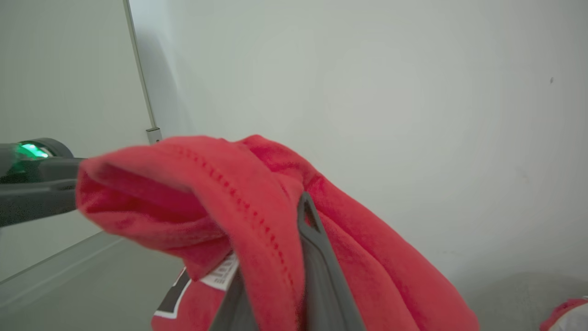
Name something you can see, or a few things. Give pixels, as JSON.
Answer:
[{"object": "jersey", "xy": [257, 198]}]

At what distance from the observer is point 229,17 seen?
626 millimetres

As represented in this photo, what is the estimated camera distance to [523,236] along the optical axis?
41.0cm

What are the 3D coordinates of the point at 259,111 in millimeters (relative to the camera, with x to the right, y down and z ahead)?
(-101, -225, 699)

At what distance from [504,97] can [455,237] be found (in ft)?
0.981

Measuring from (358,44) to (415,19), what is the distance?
0.113m

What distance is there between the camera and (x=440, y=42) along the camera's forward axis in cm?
37.9

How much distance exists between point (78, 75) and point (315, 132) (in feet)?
1.946

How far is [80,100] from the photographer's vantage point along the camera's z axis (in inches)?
19.97

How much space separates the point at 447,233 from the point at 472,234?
4.8 centimetres

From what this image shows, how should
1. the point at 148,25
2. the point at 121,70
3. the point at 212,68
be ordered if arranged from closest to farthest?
the point at 121,70 → the point at 212,68 → the point at 148,25

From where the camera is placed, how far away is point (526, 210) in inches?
15.47

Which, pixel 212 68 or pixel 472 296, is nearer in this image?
pixel 472 296

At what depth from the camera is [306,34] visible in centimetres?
51.9

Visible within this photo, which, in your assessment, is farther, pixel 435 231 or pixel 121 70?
pixel 121 70

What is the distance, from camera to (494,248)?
0.450 meters

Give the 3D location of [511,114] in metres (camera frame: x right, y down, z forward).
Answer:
(0.374, -0.116, 0.358)

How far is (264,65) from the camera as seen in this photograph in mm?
622
